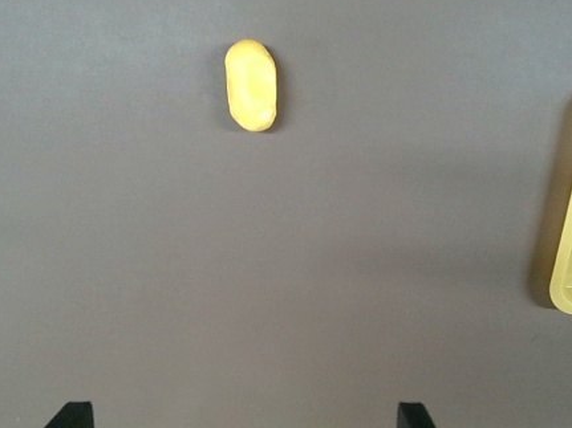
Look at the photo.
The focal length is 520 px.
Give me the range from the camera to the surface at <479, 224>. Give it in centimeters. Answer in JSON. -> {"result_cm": 60.6}
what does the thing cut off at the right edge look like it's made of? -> Probably plastic
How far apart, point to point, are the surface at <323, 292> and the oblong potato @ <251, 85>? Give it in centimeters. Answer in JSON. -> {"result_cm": 26.2}
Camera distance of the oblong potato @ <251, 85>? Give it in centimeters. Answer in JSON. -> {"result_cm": 53.0}
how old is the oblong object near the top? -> Can't tell its age from a photo.
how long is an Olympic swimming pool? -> 50 metres
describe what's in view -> A yellow oblong object lies on a plain grey surface, with part of another yellow item at the right edge and two dark gripper tips at the bottom.
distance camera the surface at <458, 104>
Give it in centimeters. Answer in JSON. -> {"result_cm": 57.7}
